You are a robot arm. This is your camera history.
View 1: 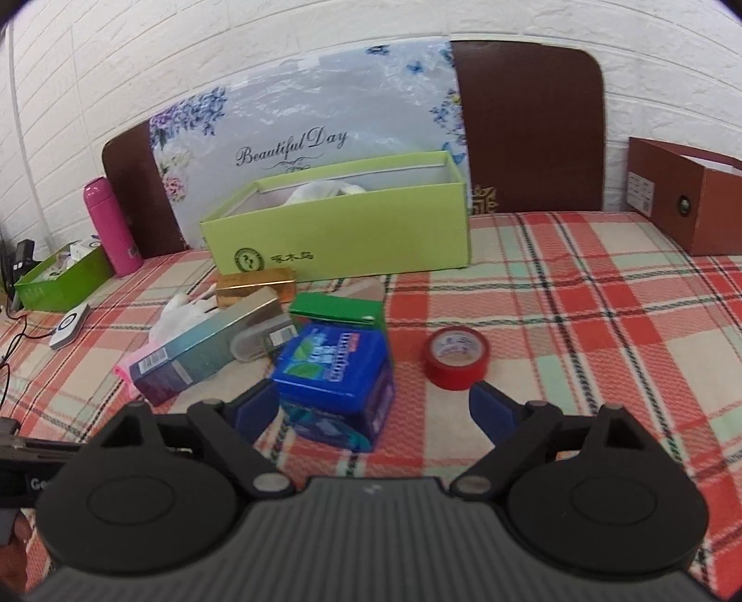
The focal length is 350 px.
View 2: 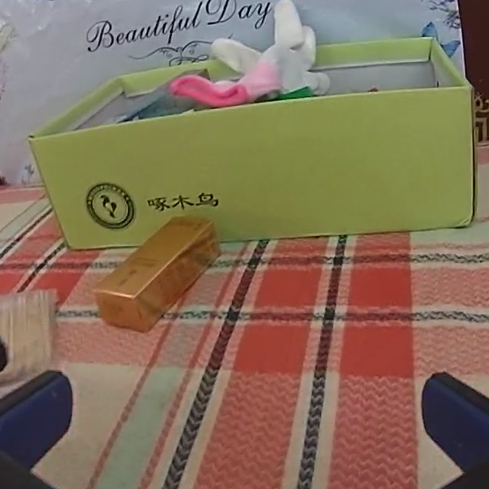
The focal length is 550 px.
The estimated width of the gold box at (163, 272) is 0.039 m.
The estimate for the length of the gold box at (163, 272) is 0.086 m.
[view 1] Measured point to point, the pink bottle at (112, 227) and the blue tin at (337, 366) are 0.584 m apart.
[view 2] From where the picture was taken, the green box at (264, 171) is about 0.320 m away.
